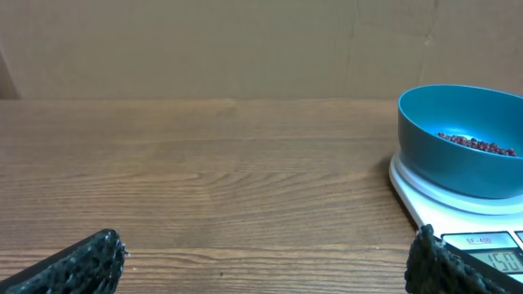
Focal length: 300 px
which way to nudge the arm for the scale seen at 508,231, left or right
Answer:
Right
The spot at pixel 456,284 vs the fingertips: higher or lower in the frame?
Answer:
Lower
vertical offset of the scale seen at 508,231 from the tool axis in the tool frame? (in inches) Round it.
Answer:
Down: 5 in
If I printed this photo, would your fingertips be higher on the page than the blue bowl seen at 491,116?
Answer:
No
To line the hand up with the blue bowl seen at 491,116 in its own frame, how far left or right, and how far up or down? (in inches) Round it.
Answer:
Right: 11 in, then down: 3 in
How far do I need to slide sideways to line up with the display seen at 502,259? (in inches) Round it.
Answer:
Right: 8 in
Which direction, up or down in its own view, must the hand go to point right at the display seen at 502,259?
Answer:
Down
